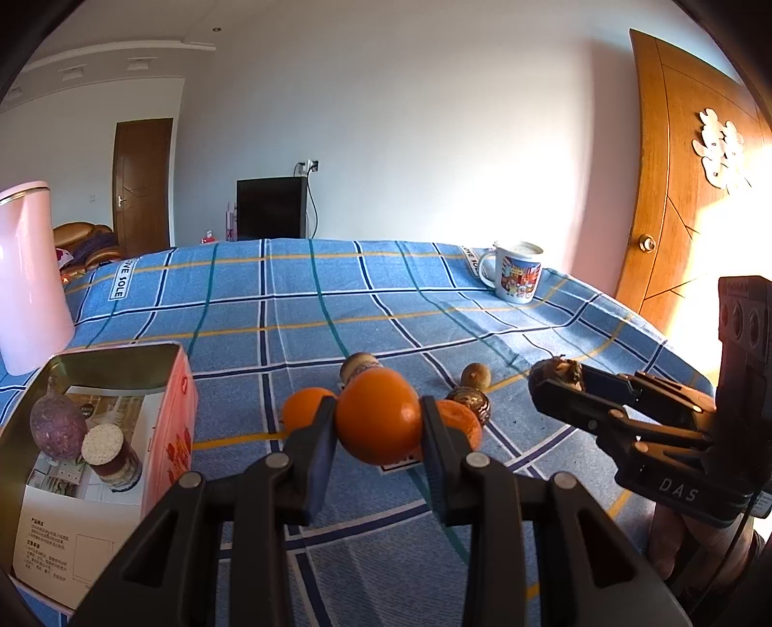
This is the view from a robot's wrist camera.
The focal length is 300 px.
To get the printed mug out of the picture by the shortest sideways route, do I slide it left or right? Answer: Right
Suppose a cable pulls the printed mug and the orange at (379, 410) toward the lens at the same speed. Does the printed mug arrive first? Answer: No
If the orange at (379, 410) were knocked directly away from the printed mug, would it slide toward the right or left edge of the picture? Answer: Left
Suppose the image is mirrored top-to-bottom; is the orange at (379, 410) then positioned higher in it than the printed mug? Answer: Yes
